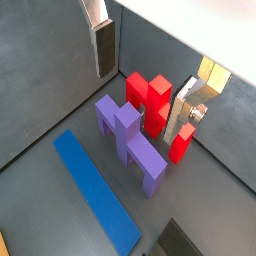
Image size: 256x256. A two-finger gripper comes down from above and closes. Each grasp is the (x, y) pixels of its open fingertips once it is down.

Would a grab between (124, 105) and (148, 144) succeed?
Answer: Yes

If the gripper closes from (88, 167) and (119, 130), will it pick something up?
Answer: No

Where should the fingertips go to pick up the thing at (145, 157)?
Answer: [[106, 142], [146, 118]]

